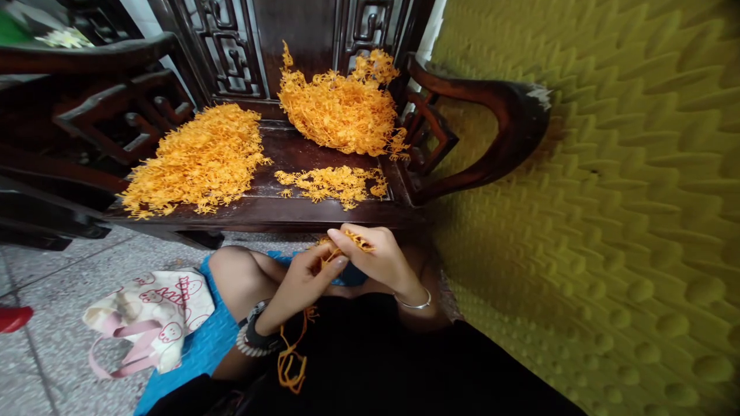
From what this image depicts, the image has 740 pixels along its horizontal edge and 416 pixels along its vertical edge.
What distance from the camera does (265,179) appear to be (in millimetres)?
389

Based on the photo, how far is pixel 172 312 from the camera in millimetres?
349

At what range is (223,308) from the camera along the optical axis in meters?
0.444

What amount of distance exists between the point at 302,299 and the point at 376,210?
25.2cm

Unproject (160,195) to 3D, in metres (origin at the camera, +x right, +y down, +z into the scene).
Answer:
(-0.372, -0.029, 0.264)

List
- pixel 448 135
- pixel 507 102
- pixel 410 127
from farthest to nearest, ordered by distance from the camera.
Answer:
pixel 410 127 > pixel 448 135 > pixel 507 102

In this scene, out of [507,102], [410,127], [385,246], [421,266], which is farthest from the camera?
[421,266]

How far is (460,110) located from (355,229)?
413mm

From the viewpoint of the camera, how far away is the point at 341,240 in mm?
195

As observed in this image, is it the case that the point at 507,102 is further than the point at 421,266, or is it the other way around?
the point at 421,266

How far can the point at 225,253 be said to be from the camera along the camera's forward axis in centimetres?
45.3

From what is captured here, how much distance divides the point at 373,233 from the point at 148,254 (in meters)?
0.790

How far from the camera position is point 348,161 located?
0.488 m

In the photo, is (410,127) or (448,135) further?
(410,127)

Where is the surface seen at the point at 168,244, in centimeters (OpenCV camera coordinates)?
(-68.8, 16.7, 51.6)

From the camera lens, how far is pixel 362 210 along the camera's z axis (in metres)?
0.387

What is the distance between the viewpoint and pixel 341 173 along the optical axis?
0.406 m

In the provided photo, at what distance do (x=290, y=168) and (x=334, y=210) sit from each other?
7.52 inches

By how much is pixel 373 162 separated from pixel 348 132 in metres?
0.121

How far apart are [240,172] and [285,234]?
383 mm

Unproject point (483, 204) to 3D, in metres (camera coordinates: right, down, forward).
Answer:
(0.203, -0.010, 0.384)

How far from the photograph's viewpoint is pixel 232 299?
0.388 meters
